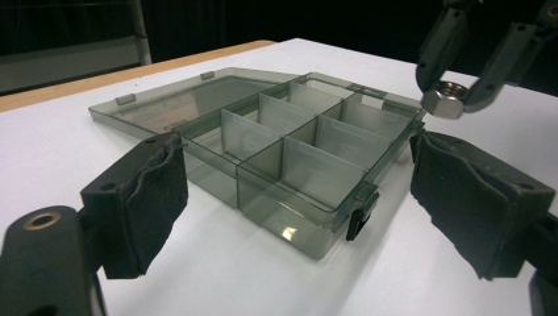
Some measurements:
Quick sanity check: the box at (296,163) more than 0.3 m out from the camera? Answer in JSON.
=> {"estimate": false}
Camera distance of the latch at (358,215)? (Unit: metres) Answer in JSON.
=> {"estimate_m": 0.167}
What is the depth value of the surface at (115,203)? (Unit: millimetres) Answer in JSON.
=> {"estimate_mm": 64}
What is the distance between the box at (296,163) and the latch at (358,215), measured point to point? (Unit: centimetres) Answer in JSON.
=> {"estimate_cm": 6.0}
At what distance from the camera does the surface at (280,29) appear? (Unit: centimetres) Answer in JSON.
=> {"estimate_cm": 96.1}
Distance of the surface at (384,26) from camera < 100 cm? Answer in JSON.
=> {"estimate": true}
